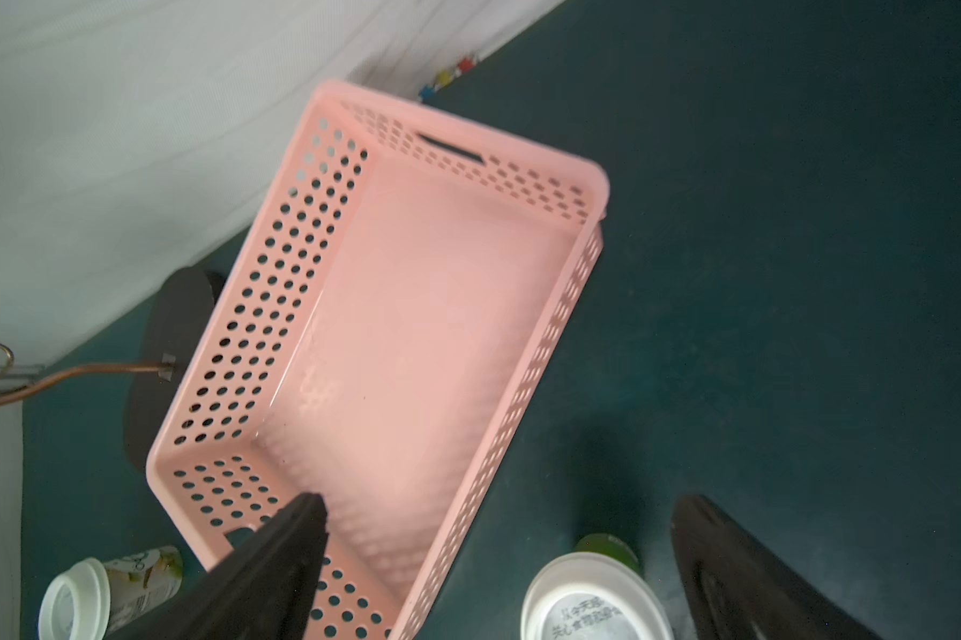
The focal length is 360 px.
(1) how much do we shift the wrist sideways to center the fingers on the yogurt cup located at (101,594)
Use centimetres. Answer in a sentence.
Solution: The lateral move that lines the hand up with the yogurt cup located at (101,594) is 34.3 centimetres left.
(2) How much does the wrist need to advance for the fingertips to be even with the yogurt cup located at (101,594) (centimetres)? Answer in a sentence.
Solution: Depth-wise, along the approach, the yogurt cup located at (101,594) lies in front of the fingers by 11.4 centimetres.
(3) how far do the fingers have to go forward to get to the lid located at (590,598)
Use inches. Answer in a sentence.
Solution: The gripper's remaining advance to be level with the lid located at (590,598) is 1.4 inches.
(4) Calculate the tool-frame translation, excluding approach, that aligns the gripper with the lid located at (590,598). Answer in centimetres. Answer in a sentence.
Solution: To center the lid located at (590,598) on the tool axis, the gripper moves 4.7 centimetres right and 10.7 centimetres down.
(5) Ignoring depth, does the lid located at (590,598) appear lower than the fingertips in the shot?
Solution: Yes.
